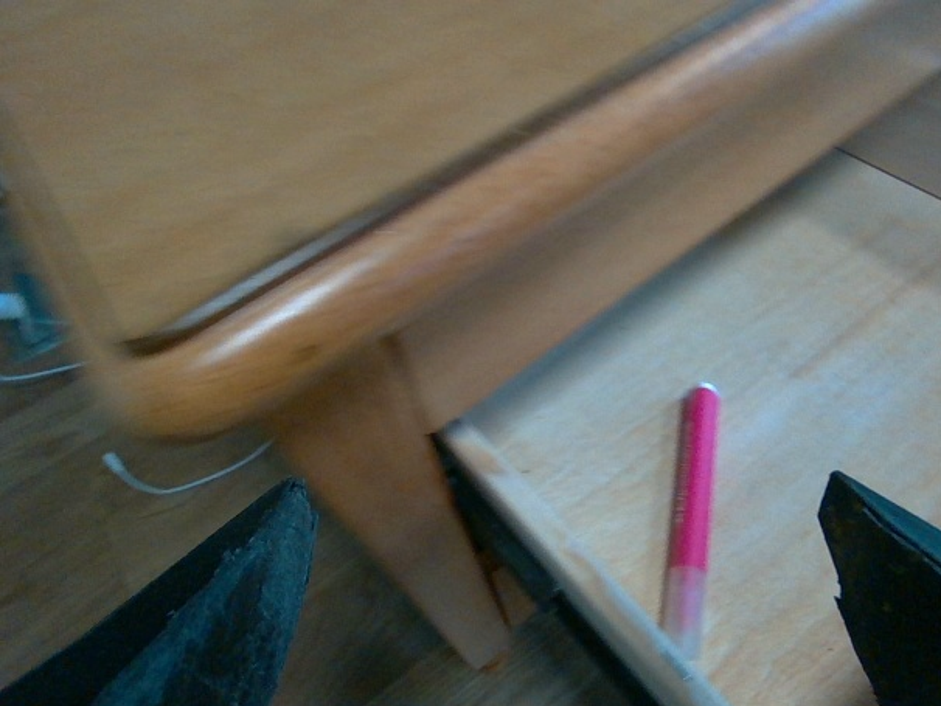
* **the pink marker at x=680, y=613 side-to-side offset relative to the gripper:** 6.7 centimetres to the right
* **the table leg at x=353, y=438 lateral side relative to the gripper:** Left
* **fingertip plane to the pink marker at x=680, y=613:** 9.5 centimetres
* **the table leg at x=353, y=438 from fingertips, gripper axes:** 4.8 centimetres to the left, 2.8 centimetres down, 5.5 centimetres forward
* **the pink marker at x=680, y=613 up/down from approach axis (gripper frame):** 14.5 centimetres down
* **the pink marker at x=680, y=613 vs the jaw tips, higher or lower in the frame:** Lower
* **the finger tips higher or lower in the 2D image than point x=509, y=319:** Lower
